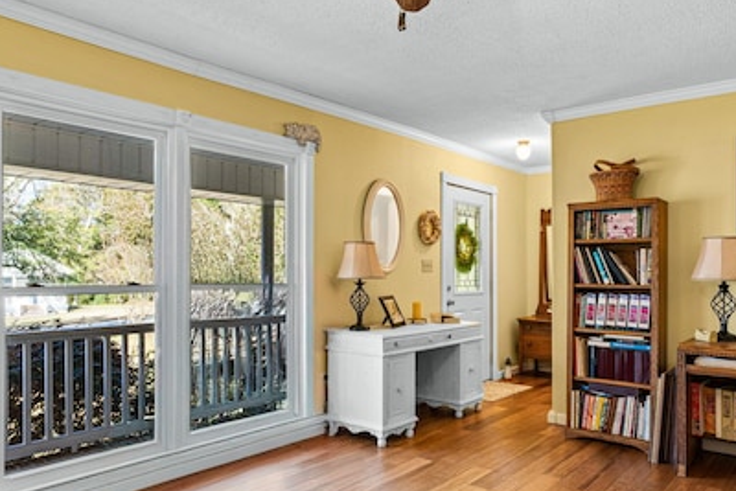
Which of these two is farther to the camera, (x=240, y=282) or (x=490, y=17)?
(x=240, y=282)

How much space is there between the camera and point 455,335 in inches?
186

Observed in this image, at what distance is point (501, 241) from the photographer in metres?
6.27

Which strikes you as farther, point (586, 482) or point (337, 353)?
point (337, 353)

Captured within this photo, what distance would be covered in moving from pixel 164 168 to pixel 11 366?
1.30 m

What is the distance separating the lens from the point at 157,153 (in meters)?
3.47

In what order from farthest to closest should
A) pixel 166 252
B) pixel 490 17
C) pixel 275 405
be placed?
1. pixel 275 405
2. pixel 166 252
3. pixel 490 17

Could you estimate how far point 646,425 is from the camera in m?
3.70

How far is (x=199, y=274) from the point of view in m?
3.67

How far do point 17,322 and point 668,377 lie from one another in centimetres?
374

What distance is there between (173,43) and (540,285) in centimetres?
480

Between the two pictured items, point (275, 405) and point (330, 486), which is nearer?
point (330, 486)

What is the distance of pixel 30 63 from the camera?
9.64ft

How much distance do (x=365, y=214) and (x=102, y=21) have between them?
2.25 metres

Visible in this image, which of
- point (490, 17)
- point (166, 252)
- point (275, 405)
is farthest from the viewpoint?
point (275, 405)

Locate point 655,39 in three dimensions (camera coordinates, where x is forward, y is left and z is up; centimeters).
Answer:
(312, -155, 110)

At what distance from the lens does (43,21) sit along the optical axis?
9.71 ft

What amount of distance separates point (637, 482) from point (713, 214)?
5.92 feet

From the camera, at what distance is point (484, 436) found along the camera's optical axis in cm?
413

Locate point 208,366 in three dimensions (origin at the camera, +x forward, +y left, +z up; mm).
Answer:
(3770, 1003, -775)

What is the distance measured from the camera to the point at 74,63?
310 cm

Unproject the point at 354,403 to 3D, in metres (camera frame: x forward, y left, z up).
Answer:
(4.13, 0.09, -1.12)

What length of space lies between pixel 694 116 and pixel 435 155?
2.21 m
